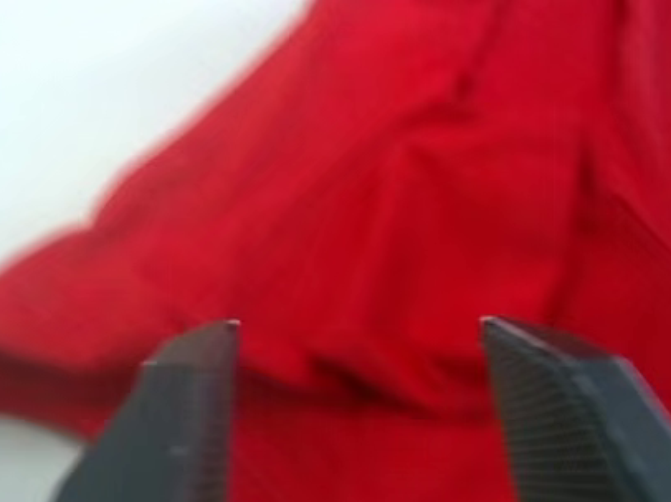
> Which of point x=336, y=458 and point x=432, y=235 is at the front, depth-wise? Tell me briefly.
Comparing how far point x=336, y=458 and point x=432, y=235 are from the camera, the nearer is point x=336, y=458.
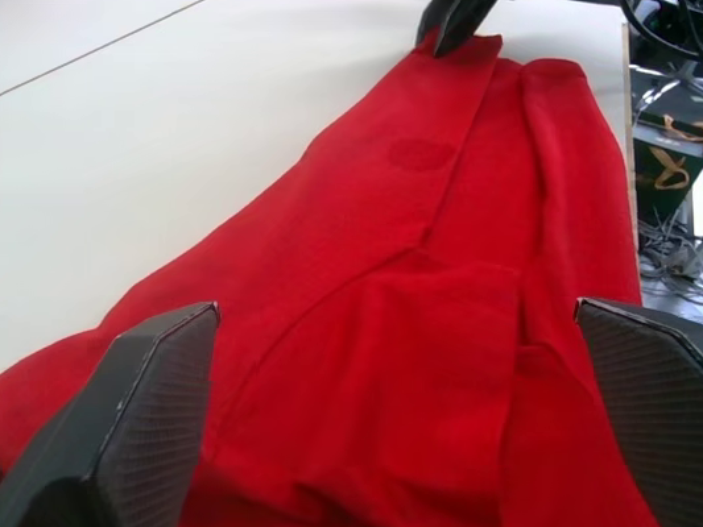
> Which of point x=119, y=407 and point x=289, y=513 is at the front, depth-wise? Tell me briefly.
Comparing how far point x=119, y=407 and point x=289, y=513 are from the camera, the nearer is point x=119, y=407.
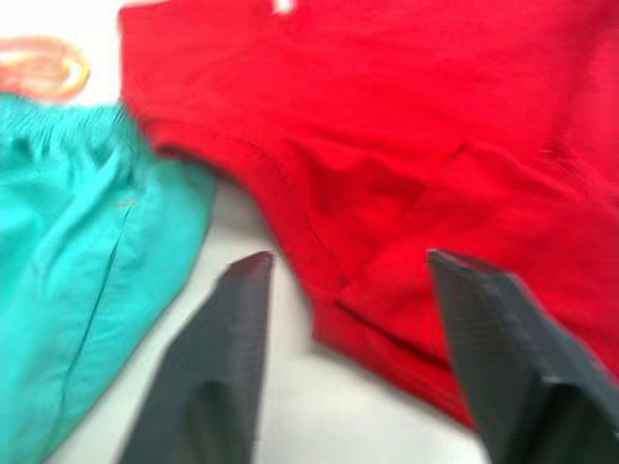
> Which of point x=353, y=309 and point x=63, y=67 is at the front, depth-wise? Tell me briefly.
Comparing how far point x=353, y=309 and point x=63, y=67 are from the camera, the nearer is point x=353, y=309.
